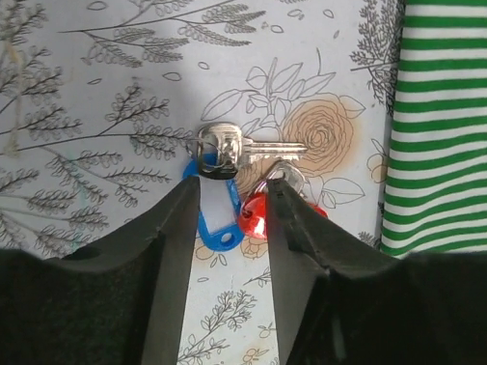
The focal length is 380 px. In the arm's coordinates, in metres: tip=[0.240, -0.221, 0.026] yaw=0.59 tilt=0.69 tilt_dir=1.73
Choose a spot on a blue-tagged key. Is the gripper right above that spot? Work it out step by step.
Blue-tagged key: at (221, 202)
Where the gripper would land: (219, 174)
Gap right in the image ≈ 0.001 m
Gap up in the image ≈ -0.014 m
Image right, in the arm's axes = (cos(yaw), sin(yaw)) = (cos(0.59), sin(0.59)) = (0.831, 0.556)
Image up, in the arm's axes = (-sin(yaw), cos(yaw)) = (-0.556, 0.831)
Move = gap right * image right + gap up * image up = 0.001 * (0.831, 0.556) + (-0.014) * (-0.556, 0.831) = (0.009, -0.011) m
New position = tip + move = (0.240, -0.221) + (0.009, -0.011) = (0.249, -0.232) m
Distance to move = sqrt(0.009^2 + (-0.011)^2) = 0.014 m
Lined up (within 0.02 m)? 0.014 < 0.02, so yes
